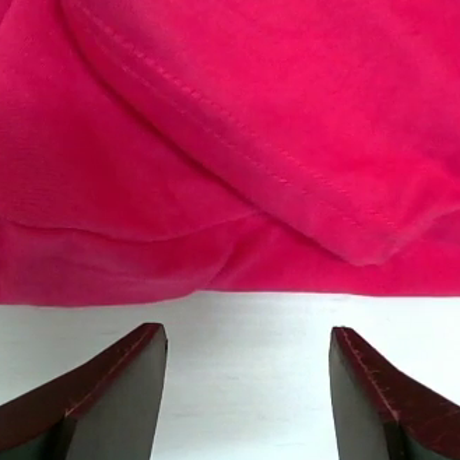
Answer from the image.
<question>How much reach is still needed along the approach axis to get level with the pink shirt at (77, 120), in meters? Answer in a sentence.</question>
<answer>Ignoring sideways offset, the pink shirt at (77, 120) is ahead of the fingertips along the gripper's axis by 0.052 m.</answer>
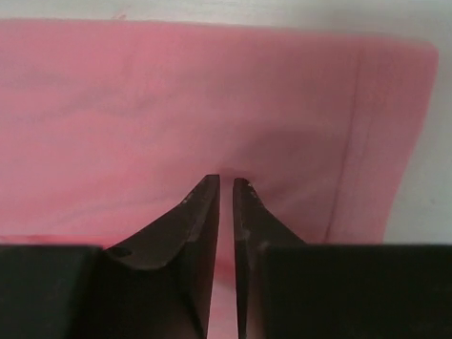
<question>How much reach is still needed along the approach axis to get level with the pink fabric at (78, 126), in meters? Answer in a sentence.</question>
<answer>Ignoring sideways offset, the pink fabric at (78, 126) is ahead of the fingertips along the gripper's axis by 0.030 m.</answer>
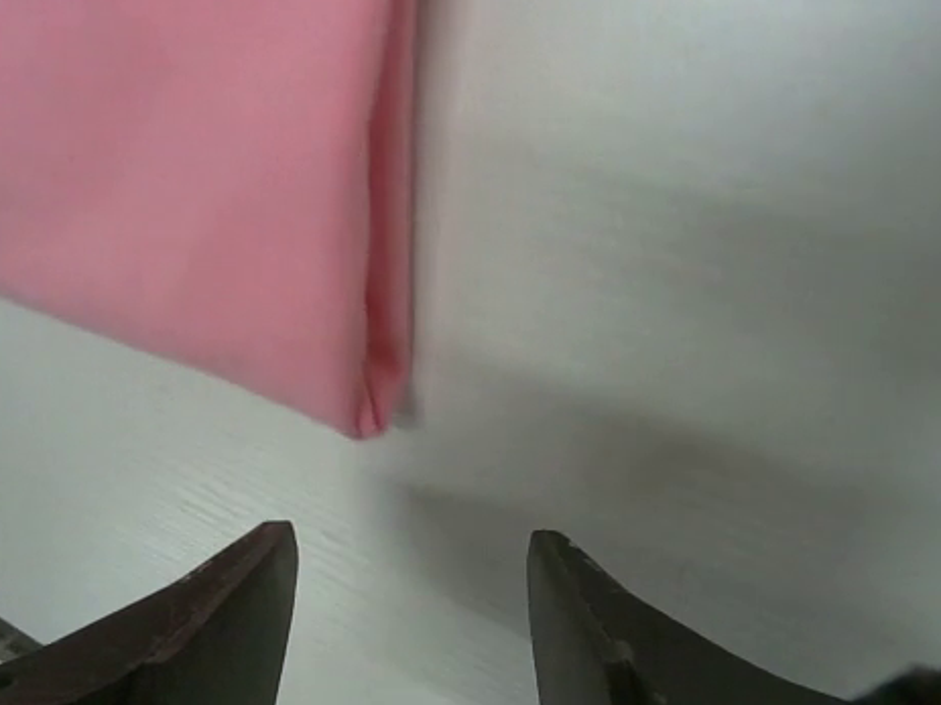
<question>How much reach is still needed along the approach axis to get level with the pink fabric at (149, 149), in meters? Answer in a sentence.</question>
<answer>Ignoring sideways offset, the pink fabric at (149, 149) is ahead of the fingertips along the gripper's axis by 0.063 m.</answer>
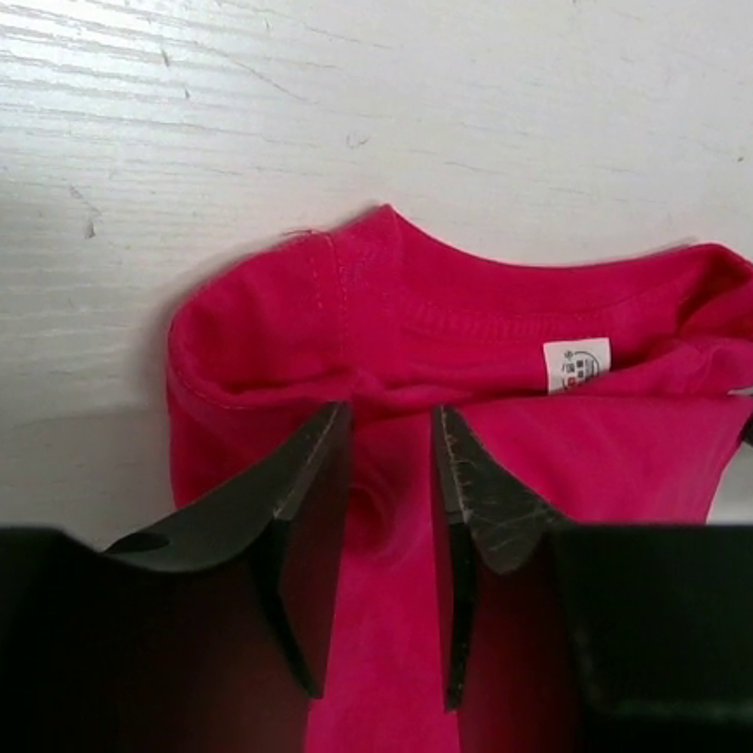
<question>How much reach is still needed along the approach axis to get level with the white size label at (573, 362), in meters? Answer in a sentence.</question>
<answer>Ignoring sideways offset, the white size label at (573, 362) is ahead of the fingertips along the gripper's axis by 0.063 m.</answer>
